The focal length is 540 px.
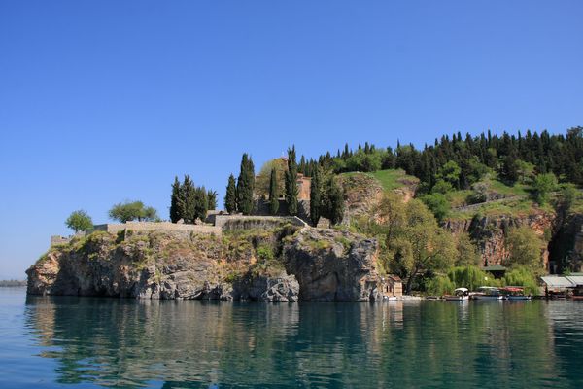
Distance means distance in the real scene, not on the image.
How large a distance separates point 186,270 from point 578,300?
185ft

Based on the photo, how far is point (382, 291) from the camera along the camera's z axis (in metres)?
73.6

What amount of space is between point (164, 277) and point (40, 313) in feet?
78.2

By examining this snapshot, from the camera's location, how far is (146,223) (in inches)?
2822

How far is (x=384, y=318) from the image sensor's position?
147 feet

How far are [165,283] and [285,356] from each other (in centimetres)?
4587

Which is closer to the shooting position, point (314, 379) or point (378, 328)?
point (314, 379)

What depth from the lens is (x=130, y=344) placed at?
27.9 m

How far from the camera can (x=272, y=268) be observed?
2672 inches

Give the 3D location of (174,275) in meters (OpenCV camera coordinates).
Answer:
(-14.96, 10.37, 68.94)

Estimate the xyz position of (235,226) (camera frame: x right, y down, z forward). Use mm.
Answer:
(-7882, 4455, 76125)

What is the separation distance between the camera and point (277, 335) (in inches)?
1297

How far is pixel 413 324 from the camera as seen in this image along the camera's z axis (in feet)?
130

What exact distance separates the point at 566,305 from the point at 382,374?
51.6 meters

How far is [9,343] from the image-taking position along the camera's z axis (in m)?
28.0

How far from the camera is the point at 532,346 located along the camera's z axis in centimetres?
2833

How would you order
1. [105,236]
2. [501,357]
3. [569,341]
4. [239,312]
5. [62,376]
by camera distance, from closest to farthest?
[62,376], [501,357], [569,341], [239,312], [105,236]

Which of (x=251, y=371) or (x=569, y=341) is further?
(x=569, y=341)

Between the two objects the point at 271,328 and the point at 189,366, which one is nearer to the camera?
the point at 189,366

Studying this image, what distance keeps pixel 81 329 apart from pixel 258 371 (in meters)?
17.5

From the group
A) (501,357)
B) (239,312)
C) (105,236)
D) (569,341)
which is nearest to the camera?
(501,357)

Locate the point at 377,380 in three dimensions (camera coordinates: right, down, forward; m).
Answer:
(3.20, 6.92, 20.06)

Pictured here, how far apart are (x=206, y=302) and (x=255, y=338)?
3305 cm
